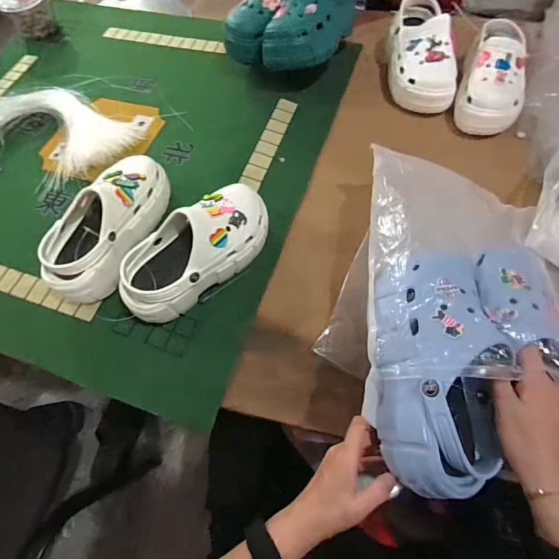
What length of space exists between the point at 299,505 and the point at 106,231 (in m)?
0.422

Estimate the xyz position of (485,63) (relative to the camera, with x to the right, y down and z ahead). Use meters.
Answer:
(0.346, -0.363, 0.623)

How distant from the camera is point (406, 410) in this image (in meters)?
0.360

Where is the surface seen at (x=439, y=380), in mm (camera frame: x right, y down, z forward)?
(150, 95, 348)

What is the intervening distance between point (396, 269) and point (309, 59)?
45.8cm

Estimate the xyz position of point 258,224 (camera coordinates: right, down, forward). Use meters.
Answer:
(-0.031, -0.083, 0.556)

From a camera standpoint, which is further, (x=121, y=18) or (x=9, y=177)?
(x=121, y=18)

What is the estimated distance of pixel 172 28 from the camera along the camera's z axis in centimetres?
89.3

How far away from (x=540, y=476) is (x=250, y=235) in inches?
16.60

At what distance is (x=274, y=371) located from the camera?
51.2 centimetres

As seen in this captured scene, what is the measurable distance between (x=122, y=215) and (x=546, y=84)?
696 millimetres

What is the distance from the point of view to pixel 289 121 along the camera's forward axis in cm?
71.1

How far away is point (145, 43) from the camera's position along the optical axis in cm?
86.3

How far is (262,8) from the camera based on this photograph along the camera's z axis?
68.9 cm

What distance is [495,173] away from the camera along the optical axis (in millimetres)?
629

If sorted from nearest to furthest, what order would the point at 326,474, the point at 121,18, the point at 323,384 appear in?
the point at 326,474 → the point at 323,384 → the point at 121,18

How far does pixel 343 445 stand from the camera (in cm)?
38.8

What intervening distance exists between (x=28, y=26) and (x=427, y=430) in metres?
1.162

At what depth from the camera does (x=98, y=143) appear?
687 mm

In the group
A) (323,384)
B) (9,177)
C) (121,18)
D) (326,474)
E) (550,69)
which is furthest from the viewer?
(121,18)

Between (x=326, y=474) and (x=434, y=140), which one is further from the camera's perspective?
(x=434, y=140)

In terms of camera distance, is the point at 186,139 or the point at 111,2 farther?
the point at 111,2

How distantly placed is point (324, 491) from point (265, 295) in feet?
0.892
